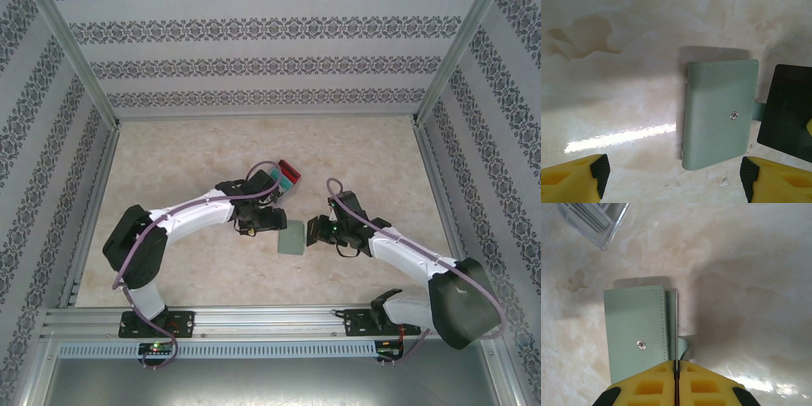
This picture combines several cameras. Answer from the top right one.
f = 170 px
The lateral offset of the dark grey card at <788, 112> from the gripper fingertips is 10.7 cm to the right.
Depth-wise, along the approach, the dark grey card at <788, 112> lies in front of the fingers by 6.7 cm.
